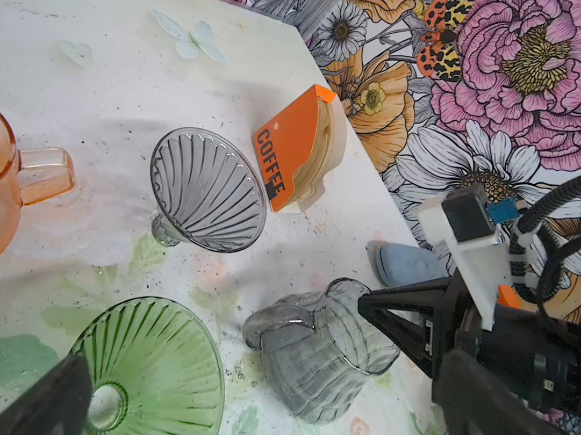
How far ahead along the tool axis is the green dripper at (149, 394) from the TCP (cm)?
9.6 centimetres

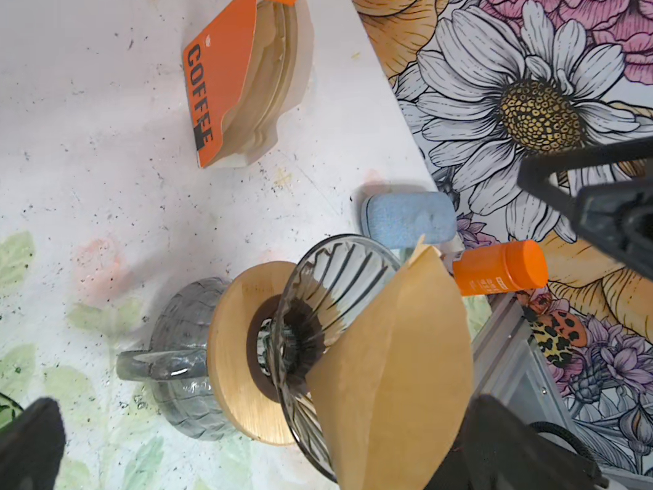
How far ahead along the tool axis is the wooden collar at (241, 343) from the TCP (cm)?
11.6 centimetres

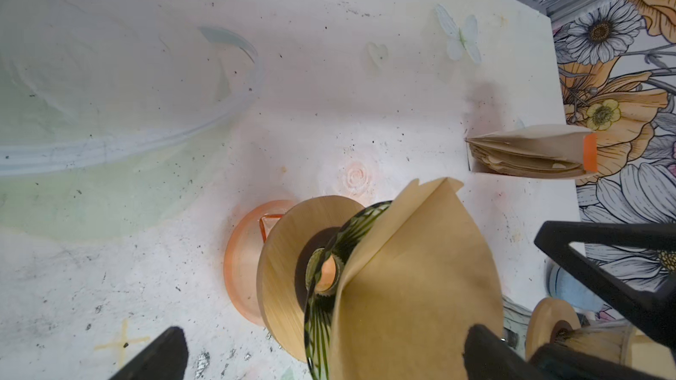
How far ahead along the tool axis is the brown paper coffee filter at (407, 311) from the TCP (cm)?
4.5 centimetres

